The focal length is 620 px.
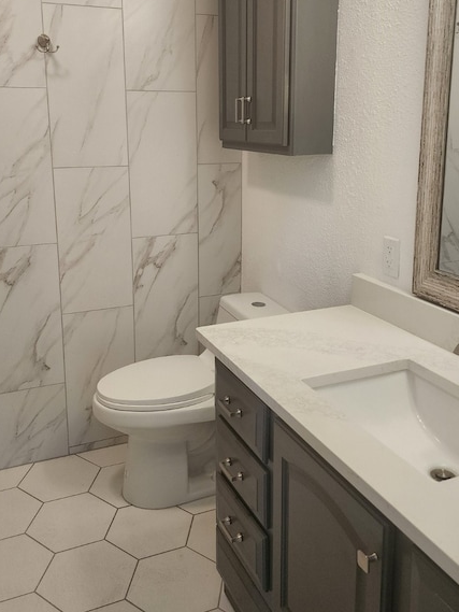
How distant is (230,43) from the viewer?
2.20 meters

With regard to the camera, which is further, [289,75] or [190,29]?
[190,29]

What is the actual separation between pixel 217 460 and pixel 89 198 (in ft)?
3.96

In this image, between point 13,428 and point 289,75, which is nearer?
point 289,75

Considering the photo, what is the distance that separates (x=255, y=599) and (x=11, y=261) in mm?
1505

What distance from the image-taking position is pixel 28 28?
223 cm

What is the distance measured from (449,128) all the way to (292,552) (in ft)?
3.59

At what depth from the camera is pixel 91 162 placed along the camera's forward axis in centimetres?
246

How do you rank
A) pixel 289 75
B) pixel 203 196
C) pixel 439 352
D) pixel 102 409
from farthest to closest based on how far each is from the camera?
pixel 203 196
pixel 102 409
pixel 289 75
pixel 439 352

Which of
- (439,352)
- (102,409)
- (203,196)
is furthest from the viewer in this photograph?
(203,196)

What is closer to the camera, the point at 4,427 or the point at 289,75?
the point at 289,75

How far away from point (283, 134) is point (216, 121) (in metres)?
0.73

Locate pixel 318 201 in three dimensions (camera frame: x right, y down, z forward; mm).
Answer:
(315, -368, 2169)

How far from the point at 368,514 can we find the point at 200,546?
4.05ft

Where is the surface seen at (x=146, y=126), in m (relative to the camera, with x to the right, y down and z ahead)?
(-0.34, -0.74, 2.50)

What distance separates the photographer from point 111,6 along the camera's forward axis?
2316 millimetres

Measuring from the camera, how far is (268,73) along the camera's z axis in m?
1.99

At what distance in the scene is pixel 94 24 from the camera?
90.9 inches

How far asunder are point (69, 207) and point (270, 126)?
0.92 meters

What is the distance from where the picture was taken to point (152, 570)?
2117 mm

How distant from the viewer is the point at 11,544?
87.8 inches

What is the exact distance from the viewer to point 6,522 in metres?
2.34

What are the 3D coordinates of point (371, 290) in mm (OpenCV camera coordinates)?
(432, -48, 1901)
